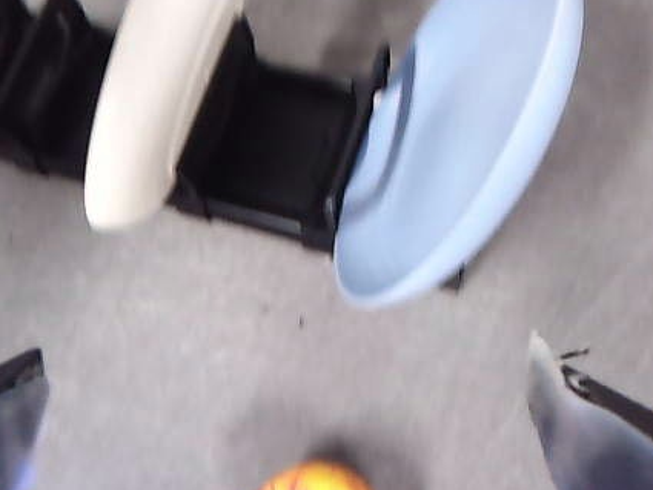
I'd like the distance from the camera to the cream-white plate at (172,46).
Approximately 293 mm.

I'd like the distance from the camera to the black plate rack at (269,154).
Approximately 451 mm.

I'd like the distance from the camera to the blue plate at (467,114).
Approximately 359 mm.

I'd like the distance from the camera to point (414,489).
Approximately 84 mm.

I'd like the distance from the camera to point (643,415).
Approximately 90 mm.

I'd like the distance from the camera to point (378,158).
Approximately 427 mm.

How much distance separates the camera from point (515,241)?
Estimated at 419 mm.

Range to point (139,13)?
I'd say 282 mm.

